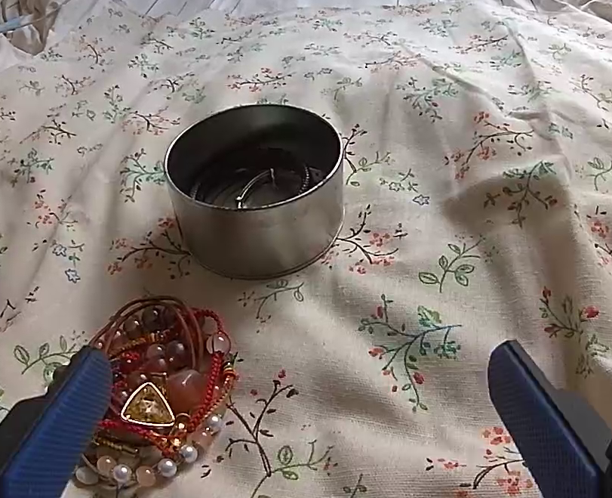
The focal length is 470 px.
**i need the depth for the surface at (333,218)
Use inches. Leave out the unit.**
9.9

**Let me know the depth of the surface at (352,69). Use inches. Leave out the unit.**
14.8

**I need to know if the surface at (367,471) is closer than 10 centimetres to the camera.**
no

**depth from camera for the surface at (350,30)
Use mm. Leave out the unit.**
476

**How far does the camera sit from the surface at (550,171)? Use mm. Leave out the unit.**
215

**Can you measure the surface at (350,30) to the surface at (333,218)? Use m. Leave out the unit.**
0.320

